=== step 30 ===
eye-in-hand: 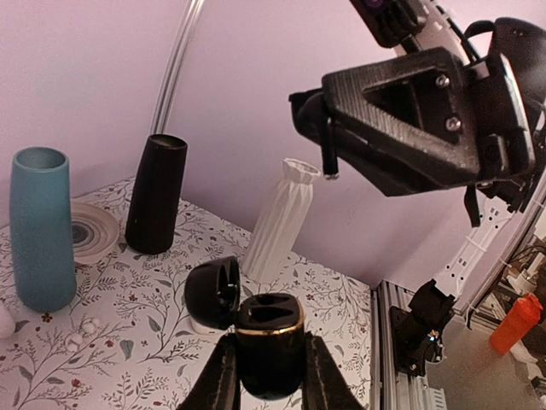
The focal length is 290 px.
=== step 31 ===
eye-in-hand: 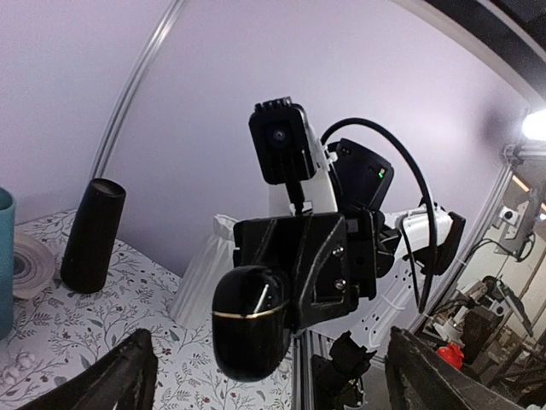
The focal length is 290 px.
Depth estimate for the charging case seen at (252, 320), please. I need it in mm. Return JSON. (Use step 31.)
{"answer_mm": 88}
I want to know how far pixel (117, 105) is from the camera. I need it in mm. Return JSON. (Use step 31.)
{"answer_mm": 690}
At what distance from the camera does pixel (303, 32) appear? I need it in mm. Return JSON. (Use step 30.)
{"answer_mm": 605}
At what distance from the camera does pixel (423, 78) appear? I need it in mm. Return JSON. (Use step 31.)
{"answer_mm": 637}
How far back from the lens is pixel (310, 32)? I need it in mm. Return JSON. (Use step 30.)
{"answer_mm": 601}
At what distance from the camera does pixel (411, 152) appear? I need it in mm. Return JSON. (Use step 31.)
{"answer_mm": 670}
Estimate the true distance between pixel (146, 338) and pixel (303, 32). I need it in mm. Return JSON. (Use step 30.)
{"answer_mm": 687}
